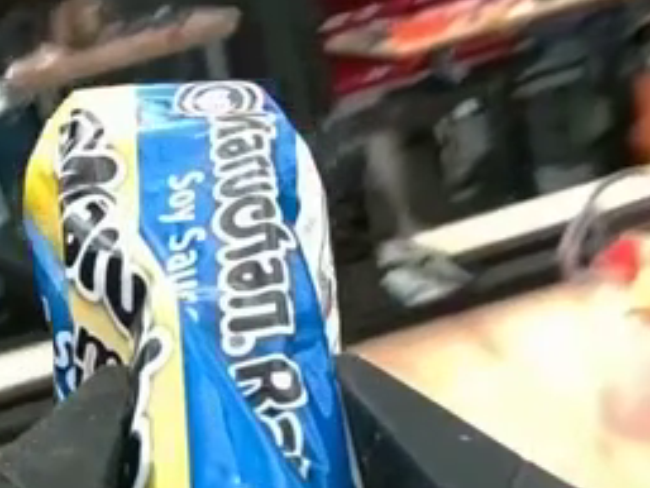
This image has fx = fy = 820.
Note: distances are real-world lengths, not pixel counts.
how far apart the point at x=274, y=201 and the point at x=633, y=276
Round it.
44 cm
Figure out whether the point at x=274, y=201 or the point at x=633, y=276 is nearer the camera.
the point at x=274, y=201
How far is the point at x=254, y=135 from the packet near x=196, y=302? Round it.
3 cm
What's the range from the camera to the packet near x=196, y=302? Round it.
10 cm
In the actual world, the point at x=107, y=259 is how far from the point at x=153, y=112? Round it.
3 cm
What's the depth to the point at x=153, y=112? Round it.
12 cm
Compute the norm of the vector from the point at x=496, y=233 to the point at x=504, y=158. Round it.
244 cm
